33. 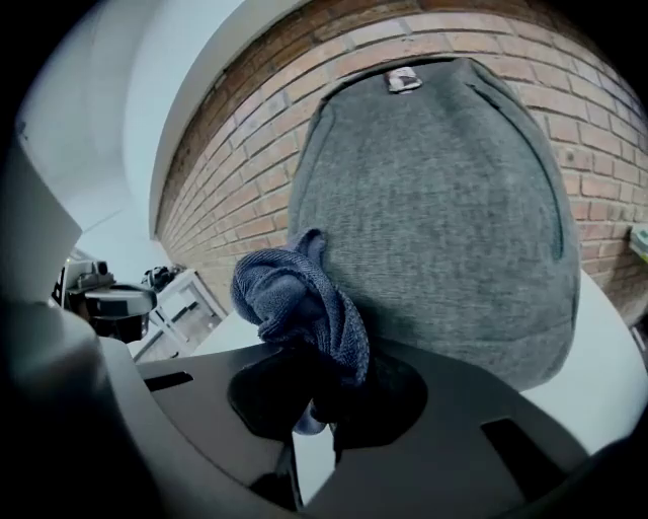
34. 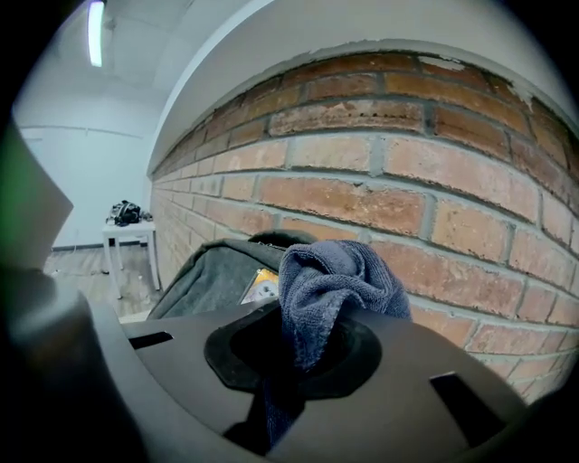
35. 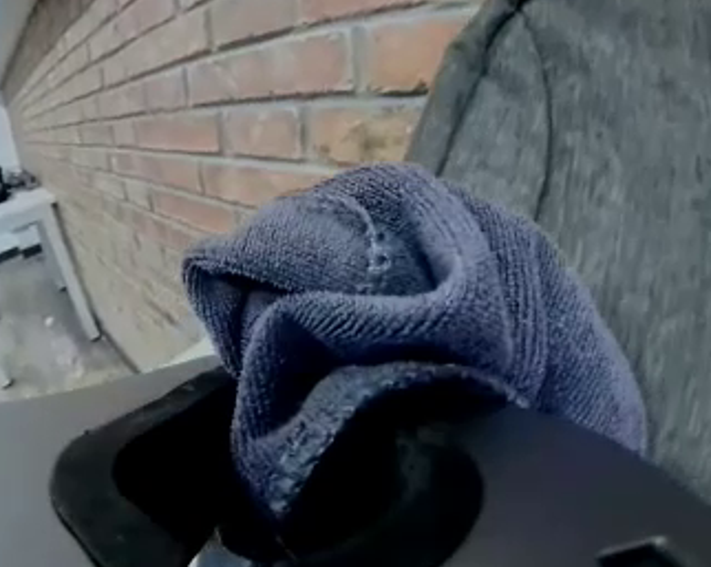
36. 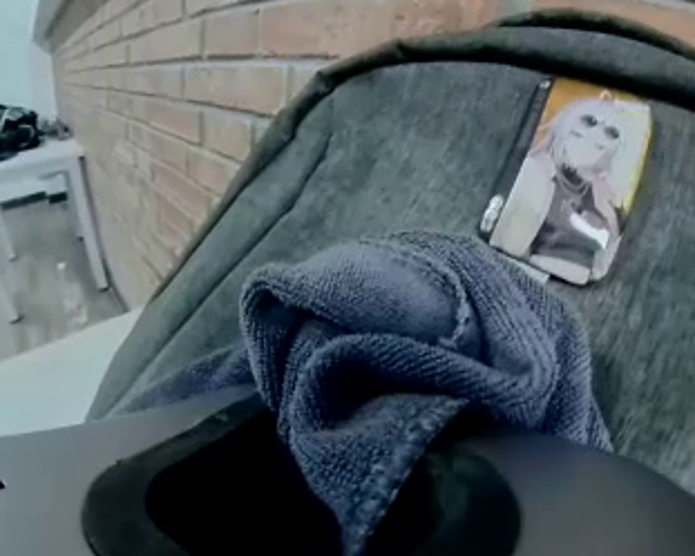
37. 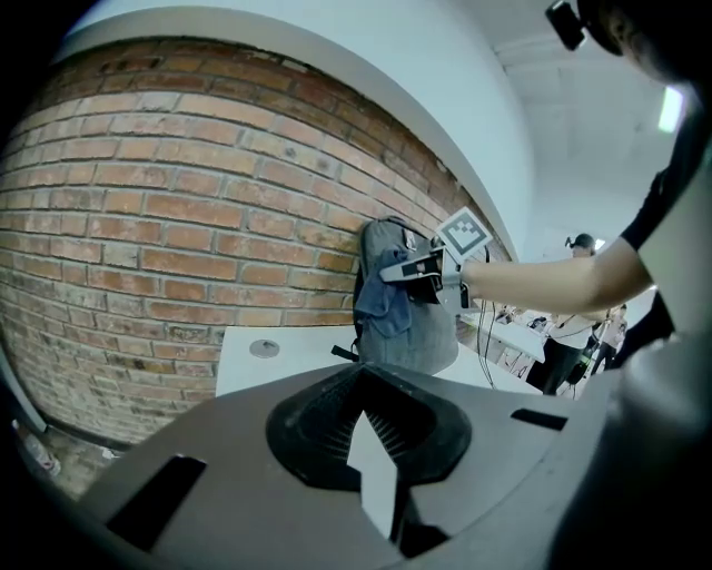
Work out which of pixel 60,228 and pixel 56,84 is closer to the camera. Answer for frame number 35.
Pixel 56,84.
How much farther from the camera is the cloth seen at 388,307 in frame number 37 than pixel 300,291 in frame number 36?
8.4 inches.
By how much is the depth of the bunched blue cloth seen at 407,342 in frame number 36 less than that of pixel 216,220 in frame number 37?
7.8 inches.
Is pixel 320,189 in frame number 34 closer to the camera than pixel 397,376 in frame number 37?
No.
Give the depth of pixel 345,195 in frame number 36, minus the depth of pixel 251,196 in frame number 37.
-6.2 inches.
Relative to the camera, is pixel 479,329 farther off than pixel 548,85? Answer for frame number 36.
No.
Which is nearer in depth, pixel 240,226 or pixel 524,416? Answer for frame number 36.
Pixel 524,416.
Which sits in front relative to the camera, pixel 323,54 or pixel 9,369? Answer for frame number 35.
Pixel 323,54.
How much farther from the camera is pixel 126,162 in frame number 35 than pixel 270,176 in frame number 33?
4.1 inches.
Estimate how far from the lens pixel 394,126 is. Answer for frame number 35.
About 9.2 inches.
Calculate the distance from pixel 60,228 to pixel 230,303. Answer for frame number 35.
About 63.9 inches.
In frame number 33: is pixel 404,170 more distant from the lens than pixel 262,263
No.
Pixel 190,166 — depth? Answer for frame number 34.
About 16.7 inches.
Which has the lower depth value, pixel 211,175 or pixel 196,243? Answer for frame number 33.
Pixel 211,175.
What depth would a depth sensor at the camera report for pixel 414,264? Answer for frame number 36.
About 3.7 inches.
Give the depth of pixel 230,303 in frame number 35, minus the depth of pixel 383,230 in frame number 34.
-1.6 inches.
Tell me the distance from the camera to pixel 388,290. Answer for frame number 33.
About 3.2 inches.
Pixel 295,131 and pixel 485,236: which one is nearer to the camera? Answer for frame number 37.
Pixel 485,236.
